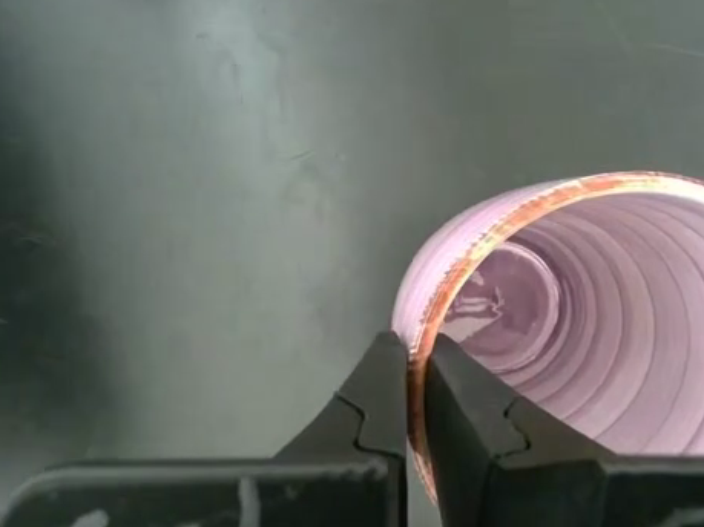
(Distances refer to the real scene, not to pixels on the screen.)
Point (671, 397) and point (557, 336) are 39 mm apart.
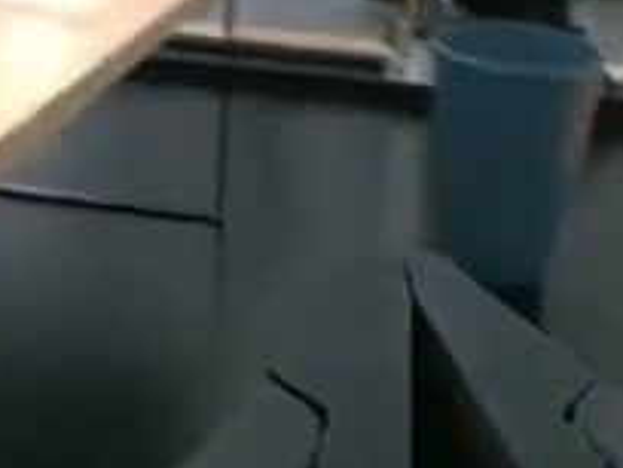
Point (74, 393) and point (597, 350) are 240 mm apart.
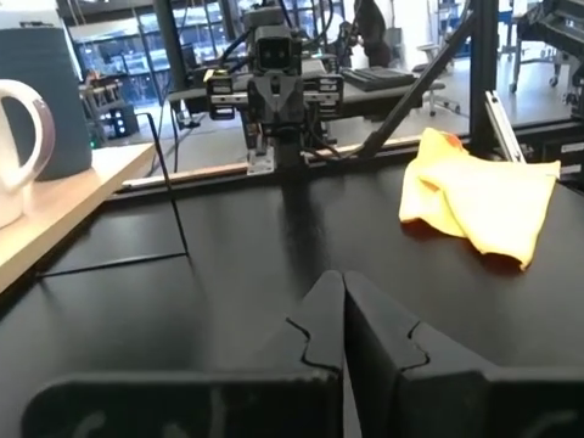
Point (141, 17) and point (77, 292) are 5275 mm apart.
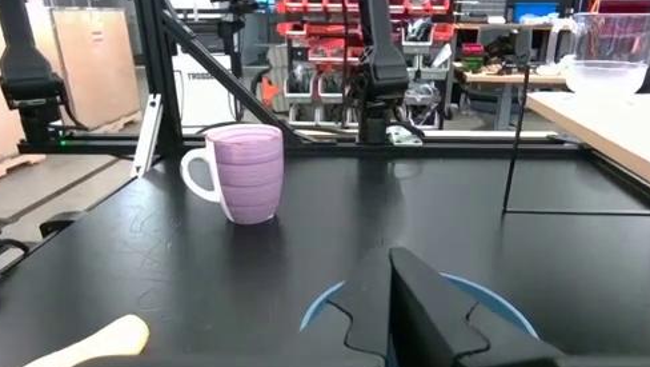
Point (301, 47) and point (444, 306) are 2506 mm apart.
